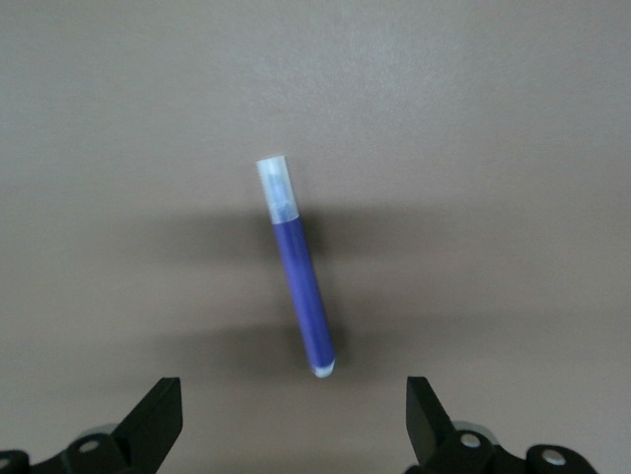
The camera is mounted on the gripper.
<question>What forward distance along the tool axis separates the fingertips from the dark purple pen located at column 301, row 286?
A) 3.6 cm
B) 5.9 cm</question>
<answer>B</answer>
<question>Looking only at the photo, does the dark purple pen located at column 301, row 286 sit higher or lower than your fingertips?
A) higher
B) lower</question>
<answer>A</answer>
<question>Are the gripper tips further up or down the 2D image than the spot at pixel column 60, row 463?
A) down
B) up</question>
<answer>B</answer>
